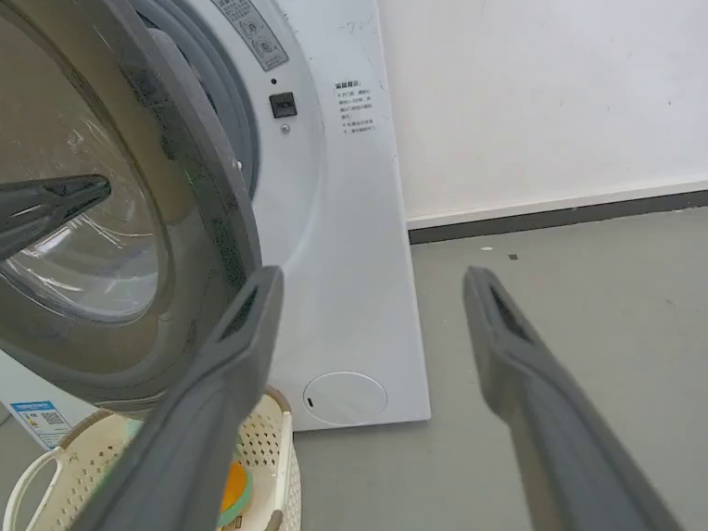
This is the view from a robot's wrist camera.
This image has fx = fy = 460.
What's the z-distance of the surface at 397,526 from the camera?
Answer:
55.8cm
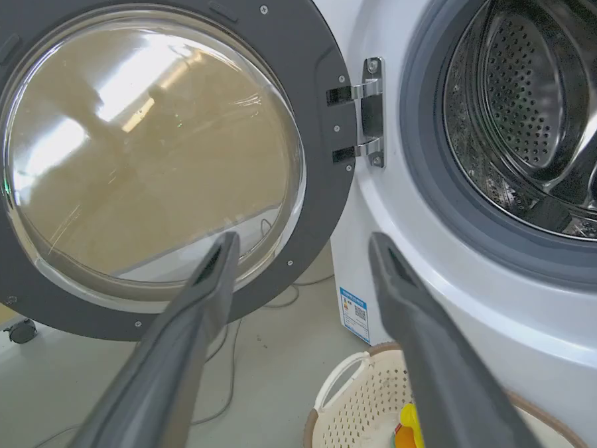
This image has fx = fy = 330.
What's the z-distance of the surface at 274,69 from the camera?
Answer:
34.5cm
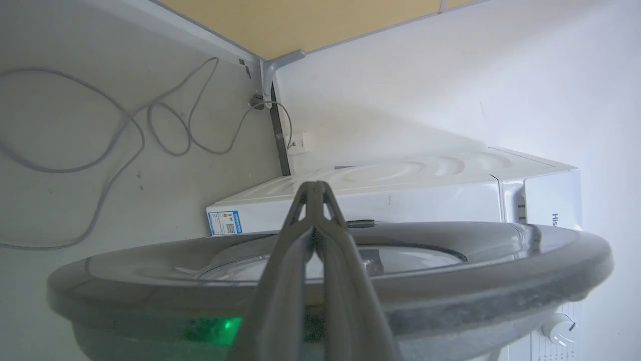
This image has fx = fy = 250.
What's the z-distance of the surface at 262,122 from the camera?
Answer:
102.6cm
